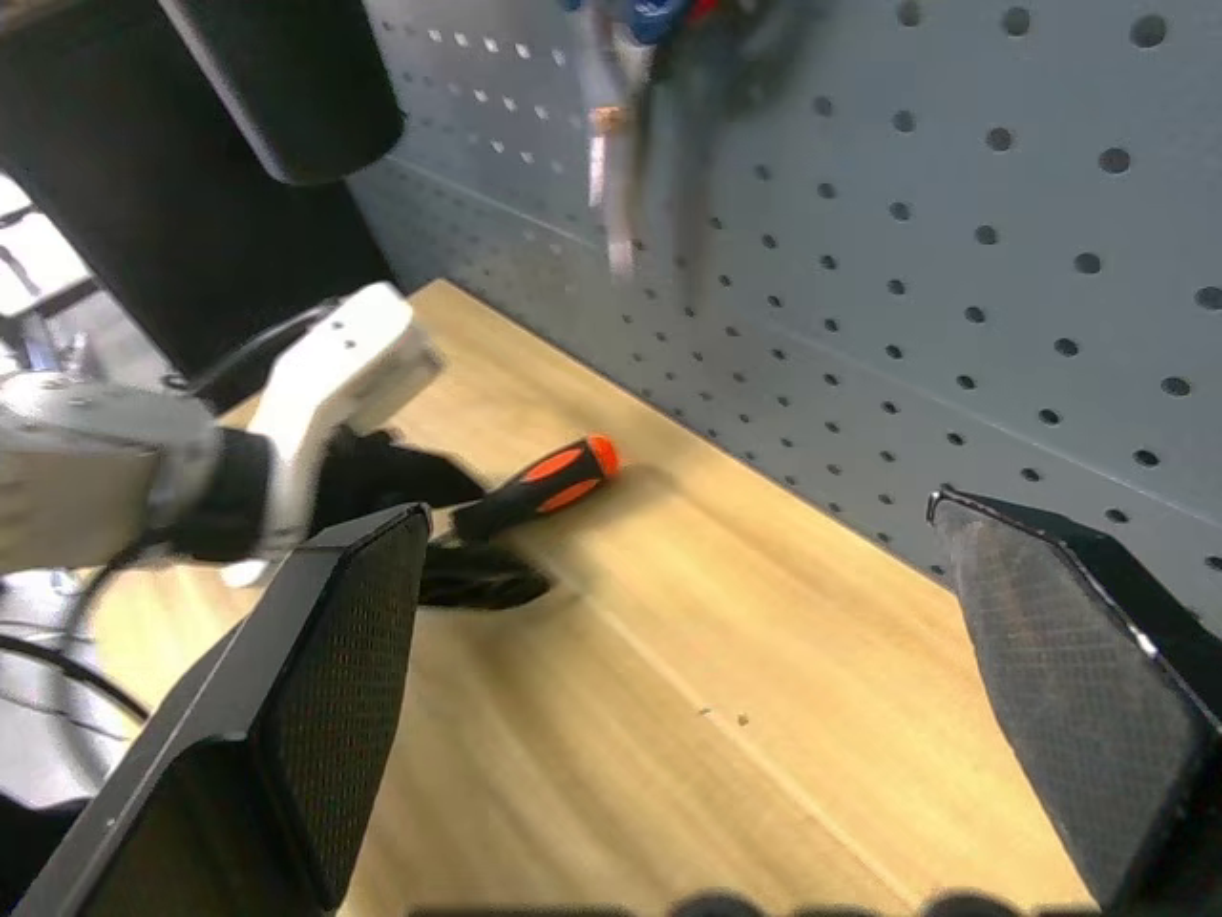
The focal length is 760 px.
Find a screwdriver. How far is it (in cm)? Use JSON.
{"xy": [556, 480], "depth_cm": 35.9}
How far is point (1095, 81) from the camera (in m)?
0.153
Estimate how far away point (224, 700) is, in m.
0.064
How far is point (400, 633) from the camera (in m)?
0.094
